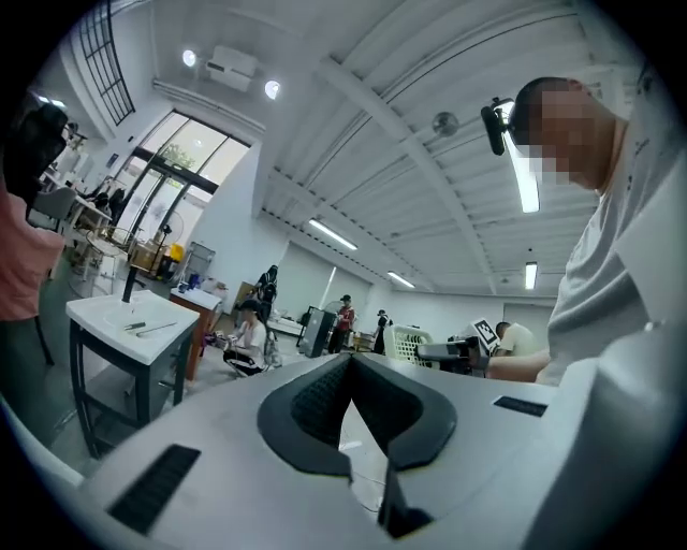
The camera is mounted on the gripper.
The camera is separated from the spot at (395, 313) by 5450 mm.
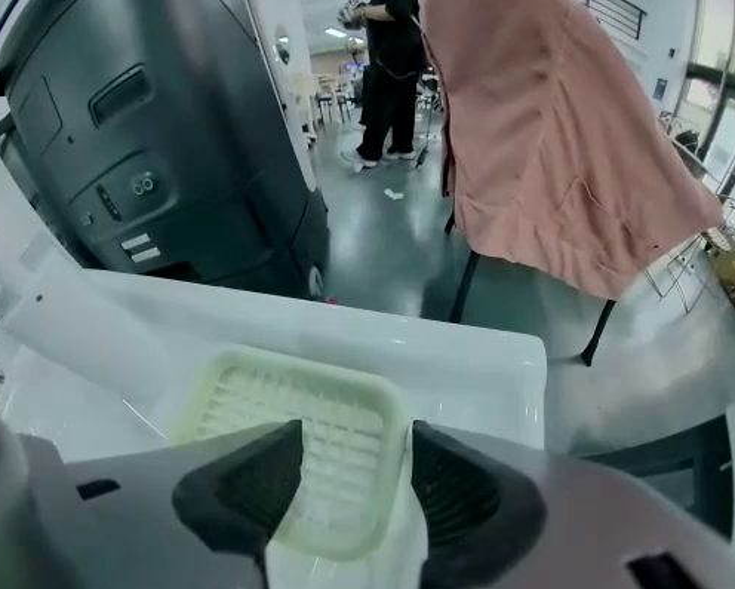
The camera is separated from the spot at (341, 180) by 1441 mm.
